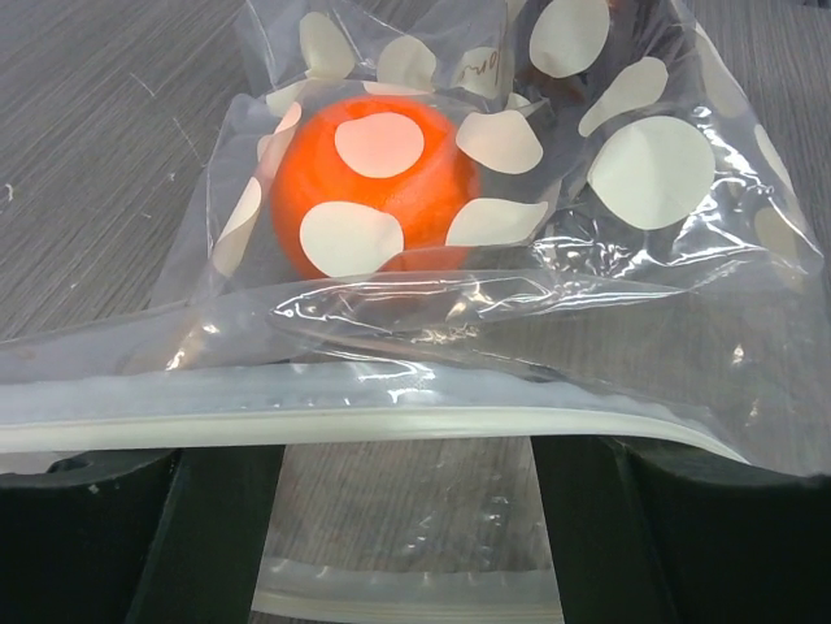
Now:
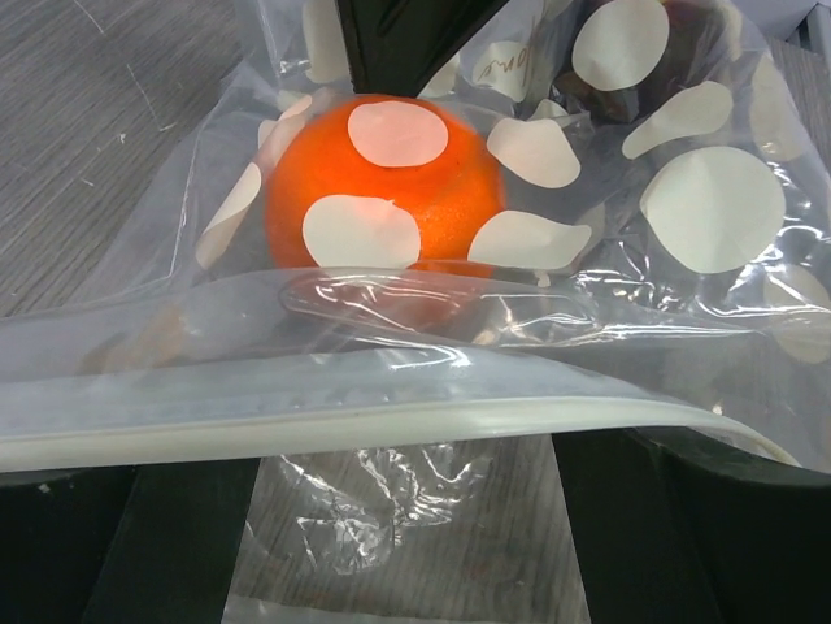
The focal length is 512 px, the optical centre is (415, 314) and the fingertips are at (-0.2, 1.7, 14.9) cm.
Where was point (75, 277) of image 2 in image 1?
[139, 291]
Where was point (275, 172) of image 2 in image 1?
[274, 184]
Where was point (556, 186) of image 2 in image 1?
[521, 171]
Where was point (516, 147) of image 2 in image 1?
[484, 140]
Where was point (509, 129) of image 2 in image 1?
[478, 124]
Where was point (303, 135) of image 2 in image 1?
[294, 150]
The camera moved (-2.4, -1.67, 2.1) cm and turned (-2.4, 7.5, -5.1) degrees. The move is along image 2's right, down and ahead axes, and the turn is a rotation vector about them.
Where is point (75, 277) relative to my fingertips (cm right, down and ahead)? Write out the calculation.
Same point in image 1: (139, 291)
Lens distortion: small
Without the rotation = (139, 291) rotated by (2.4, -7.5, 5.1) degrees = (49, 237)
Parallax in y = 237 − 277 = -40 px
Pixels from centre = 237 − 314 = -77 px
Depth = (focal length × move down − pixels from centre × move ahead) ÷ parallax = (512 × (-1.67) − (-77) × 2.1) ÷ (-40) = (-855.04 − (-161.7)) ÷ (-40) = -693.34 ÷ (-40) = 17.3 cm
Right of the camera ≈ -11.7 cm
Down from the camera ≈ -1.3 cm
From the fingertips = (right, down, depth) − fingertips = (-11.7, -1.3, 17.3) − (-0.2, 1.7, 14.9) = (-11.5, -3.0, 2.4) cm
Is that point where the fingertips would close? no
